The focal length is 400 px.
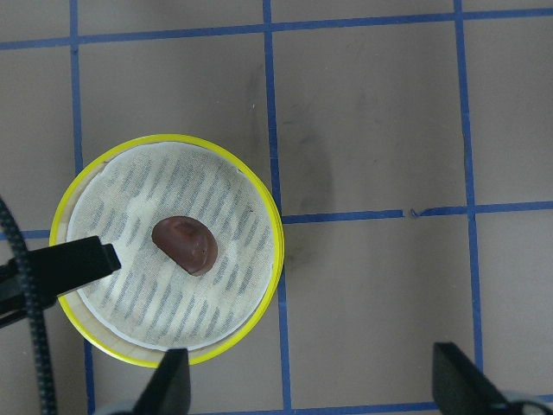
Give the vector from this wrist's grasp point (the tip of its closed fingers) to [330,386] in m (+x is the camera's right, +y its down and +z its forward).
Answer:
(0.049, 0.165, 0.334)

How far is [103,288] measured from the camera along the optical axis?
412mm

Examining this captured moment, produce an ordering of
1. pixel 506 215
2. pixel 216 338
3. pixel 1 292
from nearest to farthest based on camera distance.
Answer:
pixel 1 292, pixel 216 338, pixel 506 215

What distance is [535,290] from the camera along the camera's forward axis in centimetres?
48.8

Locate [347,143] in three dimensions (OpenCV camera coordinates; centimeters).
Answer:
(8.2, -7.6, 49.3)

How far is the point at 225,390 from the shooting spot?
49.5 cm

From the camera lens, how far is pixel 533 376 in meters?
0.486

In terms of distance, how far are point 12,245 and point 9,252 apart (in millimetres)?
346

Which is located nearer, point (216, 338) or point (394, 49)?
point (216, 338)

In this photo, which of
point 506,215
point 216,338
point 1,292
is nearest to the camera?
point 1,292

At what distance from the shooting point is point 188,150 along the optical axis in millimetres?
399

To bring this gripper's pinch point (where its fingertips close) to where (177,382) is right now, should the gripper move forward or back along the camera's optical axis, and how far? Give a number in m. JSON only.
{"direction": "back", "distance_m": 0.032}

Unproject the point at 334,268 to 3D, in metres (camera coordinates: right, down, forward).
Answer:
(0.066, 0.079, 0.494)

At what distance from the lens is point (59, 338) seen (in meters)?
0.499

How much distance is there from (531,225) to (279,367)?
1.171 feet

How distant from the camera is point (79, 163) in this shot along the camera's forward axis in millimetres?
499

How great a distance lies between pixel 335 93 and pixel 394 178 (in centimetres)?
12.7

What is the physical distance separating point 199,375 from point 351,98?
1.287ft

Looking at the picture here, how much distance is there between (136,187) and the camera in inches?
16.18

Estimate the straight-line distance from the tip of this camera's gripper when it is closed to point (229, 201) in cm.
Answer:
26.7

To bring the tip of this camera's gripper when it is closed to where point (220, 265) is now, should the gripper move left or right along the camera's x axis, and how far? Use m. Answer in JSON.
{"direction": "left", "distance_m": 0.074}

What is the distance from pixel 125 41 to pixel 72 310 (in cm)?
32.6

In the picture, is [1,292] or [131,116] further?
[131,116]

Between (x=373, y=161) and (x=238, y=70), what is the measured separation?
0.201m

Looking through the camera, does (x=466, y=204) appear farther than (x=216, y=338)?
Yes

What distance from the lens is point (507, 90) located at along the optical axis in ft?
1.610

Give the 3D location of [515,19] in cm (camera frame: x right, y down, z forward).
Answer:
(28.9, -22.9, 49.1)
